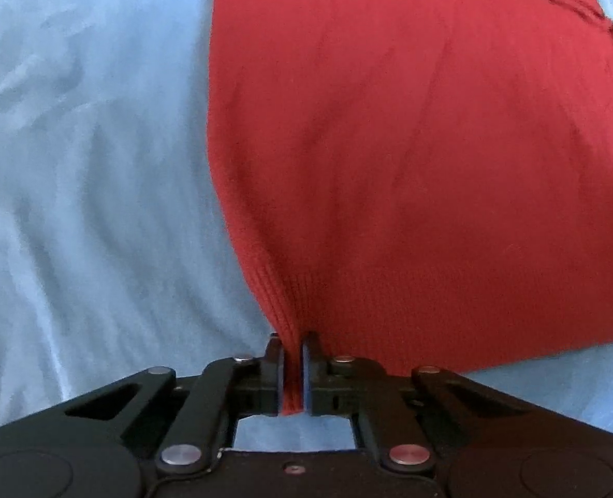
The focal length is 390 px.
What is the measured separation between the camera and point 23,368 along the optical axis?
0.474ft

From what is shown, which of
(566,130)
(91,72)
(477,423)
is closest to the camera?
(477,423)

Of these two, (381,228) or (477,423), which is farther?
(381,228)

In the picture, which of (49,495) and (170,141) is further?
(170,141)

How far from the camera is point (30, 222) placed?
0.521 ft

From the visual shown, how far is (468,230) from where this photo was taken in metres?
0.186

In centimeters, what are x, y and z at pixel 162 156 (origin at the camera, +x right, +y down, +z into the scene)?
(-7.1, -4.6, 17.8)

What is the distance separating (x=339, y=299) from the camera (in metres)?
0.168

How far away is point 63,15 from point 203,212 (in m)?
0.189

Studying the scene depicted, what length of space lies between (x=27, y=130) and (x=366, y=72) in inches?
7.76

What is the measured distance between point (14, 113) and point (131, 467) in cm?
21.9

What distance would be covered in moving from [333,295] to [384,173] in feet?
0.218

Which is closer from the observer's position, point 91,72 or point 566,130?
point 91,72

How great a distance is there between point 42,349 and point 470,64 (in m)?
0.297

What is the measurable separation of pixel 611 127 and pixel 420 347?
0.252m

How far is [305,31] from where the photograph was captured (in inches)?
8.01

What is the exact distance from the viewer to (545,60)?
0.232 meters

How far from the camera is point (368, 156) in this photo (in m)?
0.187

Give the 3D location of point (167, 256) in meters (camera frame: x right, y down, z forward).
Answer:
(-0.063, 0.003, 0.168)

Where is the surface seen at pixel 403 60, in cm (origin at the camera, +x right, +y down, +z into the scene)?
(5.9, -11.4, 20.8)

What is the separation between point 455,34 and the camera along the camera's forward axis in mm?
221

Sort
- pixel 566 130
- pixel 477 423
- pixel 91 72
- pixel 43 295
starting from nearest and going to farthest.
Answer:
pixel 477 423 < pixel 43 295 < pixel 91 72 < pixel 566 130

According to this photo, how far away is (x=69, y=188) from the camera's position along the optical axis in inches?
6.52
